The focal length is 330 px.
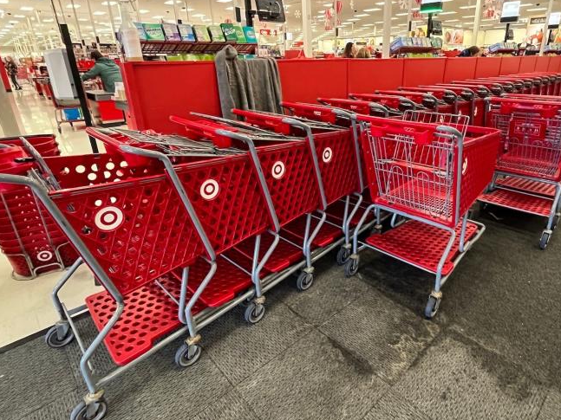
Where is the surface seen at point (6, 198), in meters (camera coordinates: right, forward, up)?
(-1.68, 2.40, 0.09)

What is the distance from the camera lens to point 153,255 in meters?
1.67

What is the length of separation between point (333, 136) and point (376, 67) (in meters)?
2.01

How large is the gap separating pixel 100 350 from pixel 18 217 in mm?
1139

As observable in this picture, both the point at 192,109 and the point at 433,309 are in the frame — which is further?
the point at 192,109

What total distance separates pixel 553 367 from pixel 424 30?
8569 mm

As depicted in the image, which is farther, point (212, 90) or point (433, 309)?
point (212, 90)

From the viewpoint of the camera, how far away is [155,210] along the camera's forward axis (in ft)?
5.40

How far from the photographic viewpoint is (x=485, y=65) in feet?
18.4

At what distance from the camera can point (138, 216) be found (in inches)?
63.6

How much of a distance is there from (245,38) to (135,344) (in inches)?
127

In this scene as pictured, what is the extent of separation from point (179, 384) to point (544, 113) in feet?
10.3

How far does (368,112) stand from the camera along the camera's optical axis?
2579 millimetres

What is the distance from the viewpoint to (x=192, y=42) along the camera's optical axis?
4.08 meters

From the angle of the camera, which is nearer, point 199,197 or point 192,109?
point 199,197

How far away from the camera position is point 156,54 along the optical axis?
4048mm

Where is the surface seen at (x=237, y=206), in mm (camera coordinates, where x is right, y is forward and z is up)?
(-219, 1907, 26)

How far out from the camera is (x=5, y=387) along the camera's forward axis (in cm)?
185

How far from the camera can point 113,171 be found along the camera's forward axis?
2.13 m

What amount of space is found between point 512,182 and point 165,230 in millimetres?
3121

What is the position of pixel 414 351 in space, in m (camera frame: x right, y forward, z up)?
(0.72, 1.72, -0.74)

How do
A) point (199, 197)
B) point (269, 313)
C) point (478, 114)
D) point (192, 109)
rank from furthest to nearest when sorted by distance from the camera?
point (478, 114)
point (192, 109)
point (269, 313)
point (199, 197)

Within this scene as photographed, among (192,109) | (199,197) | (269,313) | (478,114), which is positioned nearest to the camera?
(199,197)
